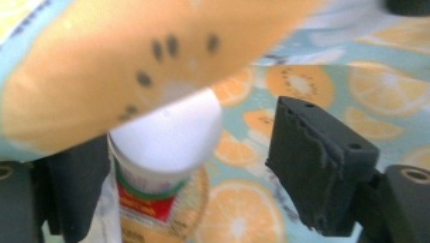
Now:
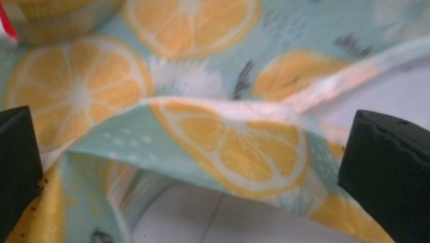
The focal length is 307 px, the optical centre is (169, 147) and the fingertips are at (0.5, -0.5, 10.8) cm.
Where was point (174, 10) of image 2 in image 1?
[227, 234]
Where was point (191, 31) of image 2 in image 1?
out of view
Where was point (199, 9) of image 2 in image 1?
[244, 231]
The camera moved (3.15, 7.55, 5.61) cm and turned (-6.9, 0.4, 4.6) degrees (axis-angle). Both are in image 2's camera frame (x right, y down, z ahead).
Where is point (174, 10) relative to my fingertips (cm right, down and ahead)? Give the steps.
Same point in image 1: (227, 234)
Lens distortion: small
Without the rotation = (227, 234) rotated by (6.9, -0.4, -4.6) degrees = (228, 190)
Disparity in y = 190 - 10 = 180 px
Pixels from centre = 190 - 147 = 43 px
Depth = (focal length * move down - pixels from centre * move ahead) / disparity = (307 * 7.55 - 43 * 5.61) / 180 = (2317.85 - 241.23) / 180 = 2076.62 / 180 = 11.5 cm
Right of the camera = (x - centre x) * depth / focal length = (174 - 169) * 11.5 / 307 = 0.2 cm
Down from the camera = (y - centre y) * depth / focal length = (10 - 147) * 11.5 / 307 = -5.1 cm
From the fingertips = (right, down, depth) - fingertips = (0.2, -5.1, 11.5) - (0.5, -0.5, 10.8) = (-0.3, -4.6, 0.7) cm
If I closed now, would that point be between the fingertips? no
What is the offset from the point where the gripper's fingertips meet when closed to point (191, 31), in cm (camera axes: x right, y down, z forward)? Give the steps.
Same point in image 1: out of view, so can't triangulate
Estimated depth ~ 11.4 cm
Right of the camera = (x - centre x) * depth / focal length = (191 - 169) * 11.4 / 307 = 0.8 cm
Down from the camera = (y - centre y) * depth / focal length = (31 - 147) * 11.4 / 307 = -4.3 cm
From the fingertips = (right, down, depth) - fingertips = (0.8, -4.3, 11.4) - (0.5, -0.5, 10.8) = (0.3, -3.8, 0.6) cm
If I closed now, would that point be between the fingertips? no
